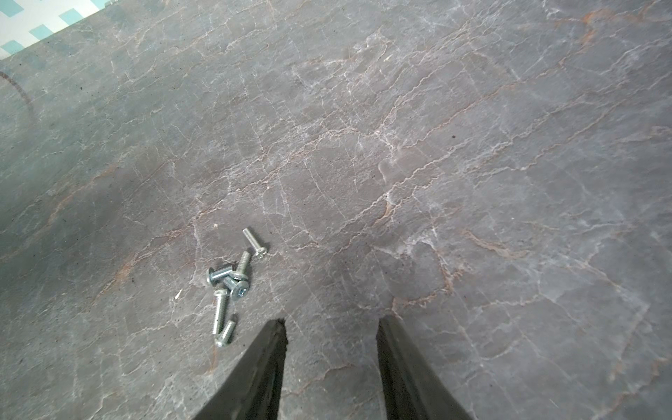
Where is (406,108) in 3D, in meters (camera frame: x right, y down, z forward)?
(0.053, -0.062, 0.164)

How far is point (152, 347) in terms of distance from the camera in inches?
5.87

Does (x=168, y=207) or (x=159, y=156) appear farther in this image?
(x=159, y=156)

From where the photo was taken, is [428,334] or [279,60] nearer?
[428,334]

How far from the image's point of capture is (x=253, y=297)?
145mm

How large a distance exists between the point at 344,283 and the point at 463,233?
7.1 cm

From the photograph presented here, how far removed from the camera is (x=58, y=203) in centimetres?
21.8

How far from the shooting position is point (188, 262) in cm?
16.4

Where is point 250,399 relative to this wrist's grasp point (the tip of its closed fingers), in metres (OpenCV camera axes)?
(-0.022, -0.003, -0.034)

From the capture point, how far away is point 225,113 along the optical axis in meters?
0.206

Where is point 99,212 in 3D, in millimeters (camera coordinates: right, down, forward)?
(-199, 8, 202)

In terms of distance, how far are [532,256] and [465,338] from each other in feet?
0.169

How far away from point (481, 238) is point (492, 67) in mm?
113

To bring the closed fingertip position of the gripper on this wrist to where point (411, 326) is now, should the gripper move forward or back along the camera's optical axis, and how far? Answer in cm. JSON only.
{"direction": "forward", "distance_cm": 2.5}

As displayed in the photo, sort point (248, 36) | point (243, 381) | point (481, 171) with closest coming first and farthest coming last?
point (243, 381) → point (481, 171) → point (248, 36)

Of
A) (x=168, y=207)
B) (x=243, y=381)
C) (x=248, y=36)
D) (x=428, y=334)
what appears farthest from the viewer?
(x=248, y=36)

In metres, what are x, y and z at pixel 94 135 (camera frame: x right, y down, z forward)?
(-0.244, -0.065, 0.242)

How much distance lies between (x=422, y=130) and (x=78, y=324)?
0.273 metres

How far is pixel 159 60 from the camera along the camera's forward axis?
0.261 m

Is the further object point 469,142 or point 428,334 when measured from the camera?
point 469,142

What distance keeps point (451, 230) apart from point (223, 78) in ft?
0.748

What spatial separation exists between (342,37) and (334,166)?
0.385 feet

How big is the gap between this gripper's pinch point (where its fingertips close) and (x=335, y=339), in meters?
0.036

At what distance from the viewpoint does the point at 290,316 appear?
0.136 m

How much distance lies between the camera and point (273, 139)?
183 millimetres

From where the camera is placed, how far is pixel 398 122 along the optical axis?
16.2cm

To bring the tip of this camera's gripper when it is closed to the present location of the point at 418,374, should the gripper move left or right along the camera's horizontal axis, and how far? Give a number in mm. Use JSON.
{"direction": "right", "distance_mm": 25}
